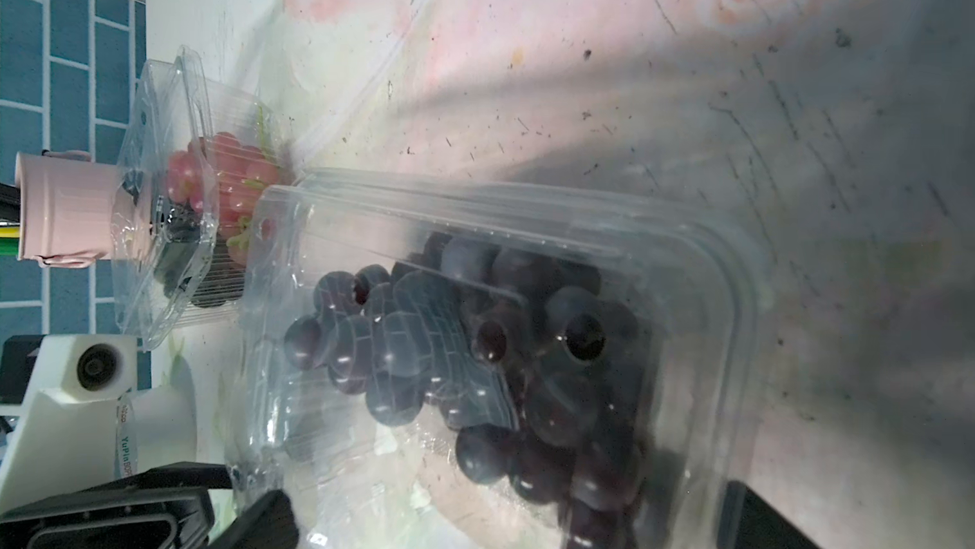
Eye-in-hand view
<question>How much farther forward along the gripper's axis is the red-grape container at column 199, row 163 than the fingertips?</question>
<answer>Approximately 188 mm.</answer>
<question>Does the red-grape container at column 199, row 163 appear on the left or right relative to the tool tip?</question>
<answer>Left.</answer>
